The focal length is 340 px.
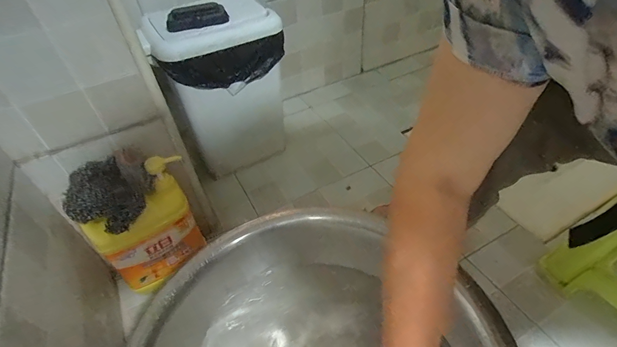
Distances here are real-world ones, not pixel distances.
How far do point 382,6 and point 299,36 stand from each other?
0.950 ft

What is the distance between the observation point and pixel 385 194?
77.6 cm

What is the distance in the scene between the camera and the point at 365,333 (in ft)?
1.77

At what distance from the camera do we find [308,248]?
1.944 feet

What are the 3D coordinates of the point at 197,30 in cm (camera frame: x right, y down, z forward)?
(-19.8, -25.7, 61.1)

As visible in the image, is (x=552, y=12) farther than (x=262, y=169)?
No

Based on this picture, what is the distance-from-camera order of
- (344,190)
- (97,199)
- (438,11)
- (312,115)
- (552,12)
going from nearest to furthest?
(552,12) < (97,199) < (344,190) < (312,115) < (438,11)

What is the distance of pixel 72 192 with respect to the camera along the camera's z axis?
463 millimetres

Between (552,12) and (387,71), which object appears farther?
(387,71)

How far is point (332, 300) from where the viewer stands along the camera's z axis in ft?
1.84

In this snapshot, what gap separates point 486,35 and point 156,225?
1.664 feet

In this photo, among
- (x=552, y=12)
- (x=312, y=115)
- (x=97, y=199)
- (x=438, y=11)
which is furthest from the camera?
(x=438, y=11)

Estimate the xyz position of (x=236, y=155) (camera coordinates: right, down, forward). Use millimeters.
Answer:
(-190, -46, 898)

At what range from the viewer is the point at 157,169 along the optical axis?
51.3 centimetres

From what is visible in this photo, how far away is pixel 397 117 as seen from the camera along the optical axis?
105.9 centimetres

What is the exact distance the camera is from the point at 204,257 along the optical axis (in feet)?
1.66

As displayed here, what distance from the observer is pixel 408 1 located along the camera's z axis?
1.07 meters

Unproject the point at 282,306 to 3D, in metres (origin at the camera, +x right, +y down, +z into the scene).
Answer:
(-0.042, 0.217, 0.554)

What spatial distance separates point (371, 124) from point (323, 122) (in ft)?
0.54

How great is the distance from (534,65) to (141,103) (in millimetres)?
496

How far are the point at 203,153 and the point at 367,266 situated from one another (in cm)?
49.5

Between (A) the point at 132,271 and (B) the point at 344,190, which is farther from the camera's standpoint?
(B) the point at 344,190

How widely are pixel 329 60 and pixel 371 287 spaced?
736 millimetres
